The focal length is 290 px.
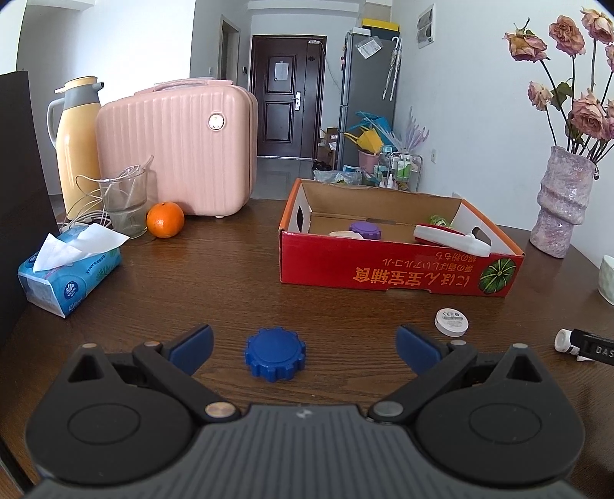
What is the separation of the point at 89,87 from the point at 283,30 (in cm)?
442.2

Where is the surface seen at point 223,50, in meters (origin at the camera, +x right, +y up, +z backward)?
(-1.057, 2.663, -2.917)

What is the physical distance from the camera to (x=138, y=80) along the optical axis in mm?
2056

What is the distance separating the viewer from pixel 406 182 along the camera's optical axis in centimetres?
187.0

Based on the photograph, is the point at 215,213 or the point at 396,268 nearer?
the point at 396,268

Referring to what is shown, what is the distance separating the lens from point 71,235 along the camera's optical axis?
0.304m

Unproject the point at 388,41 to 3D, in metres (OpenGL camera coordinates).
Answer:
(0.842, 2.185, -2.233)

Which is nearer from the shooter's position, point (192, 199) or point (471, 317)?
point (471, 317)

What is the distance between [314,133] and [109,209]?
14.599 ft

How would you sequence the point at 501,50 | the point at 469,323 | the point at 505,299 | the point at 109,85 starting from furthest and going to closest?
the point at 109,85 > the point at 501,50 > the point at 505,299 > the point at 469,323

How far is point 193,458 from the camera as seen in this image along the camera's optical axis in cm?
4.1

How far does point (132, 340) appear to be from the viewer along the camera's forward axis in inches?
9.59

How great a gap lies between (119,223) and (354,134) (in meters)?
2.695

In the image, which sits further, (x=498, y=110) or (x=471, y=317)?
(x=498, y=110)

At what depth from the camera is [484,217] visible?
41.9cm

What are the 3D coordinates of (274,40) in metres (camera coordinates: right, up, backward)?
(-0.488, 3.408, -3.594)

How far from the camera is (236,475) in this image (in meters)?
0.039

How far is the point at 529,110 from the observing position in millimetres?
723

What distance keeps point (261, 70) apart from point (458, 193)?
3928 millimetres

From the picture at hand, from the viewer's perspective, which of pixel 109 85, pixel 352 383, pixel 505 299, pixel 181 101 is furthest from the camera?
pixel 109 85

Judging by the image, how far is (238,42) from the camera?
3.125 meters

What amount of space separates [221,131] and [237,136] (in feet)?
0.087

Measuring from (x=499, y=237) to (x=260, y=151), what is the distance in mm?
4678
